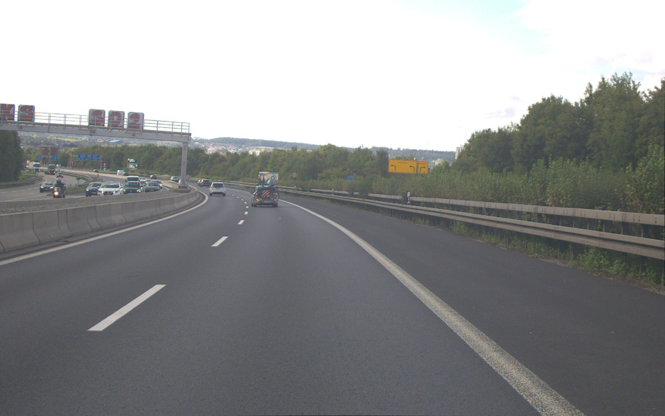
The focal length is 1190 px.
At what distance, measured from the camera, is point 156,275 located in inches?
796

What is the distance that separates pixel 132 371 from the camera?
972 cm

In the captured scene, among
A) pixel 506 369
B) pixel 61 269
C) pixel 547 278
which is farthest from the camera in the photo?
pixel 61 269

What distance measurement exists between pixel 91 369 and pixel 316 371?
1.90 metres

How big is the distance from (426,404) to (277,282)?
10587 millimetres

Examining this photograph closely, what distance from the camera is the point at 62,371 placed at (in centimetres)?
973

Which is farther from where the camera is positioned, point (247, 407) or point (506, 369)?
point (506, 369)

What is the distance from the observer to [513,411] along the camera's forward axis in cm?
819

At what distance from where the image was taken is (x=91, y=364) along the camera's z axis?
10163mm

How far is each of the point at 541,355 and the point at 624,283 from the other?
337 inches

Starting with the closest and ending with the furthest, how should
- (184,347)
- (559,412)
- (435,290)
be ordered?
(559,412) → (184,347) → (435,290)

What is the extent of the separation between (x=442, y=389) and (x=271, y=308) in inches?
239

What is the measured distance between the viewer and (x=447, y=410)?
8188 millimetres

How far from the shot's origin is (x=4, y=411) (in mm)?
8061

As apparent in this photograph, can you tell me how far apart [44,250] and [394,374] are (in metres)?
18.4

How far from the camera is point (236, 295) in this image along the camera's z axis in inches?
653

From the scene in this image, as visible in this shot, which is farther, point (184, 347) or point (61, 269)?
point (61, 269)

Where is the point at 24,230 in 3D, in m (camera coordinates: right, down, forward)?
(-7.40, 0.65, 28.73)

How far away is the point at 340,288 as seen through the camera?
17.9 metres

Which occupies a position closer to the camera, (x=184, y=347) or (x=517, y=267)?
(x=184, y=347)

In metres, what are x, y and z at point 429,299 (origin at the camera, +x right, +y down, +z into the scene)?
(1.35, 1.30, 16.18)

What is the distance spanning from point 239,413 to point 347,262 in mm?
15975

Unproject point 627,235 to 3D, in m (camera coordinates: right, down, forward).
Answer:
(5.51, 0.58, 22.04)
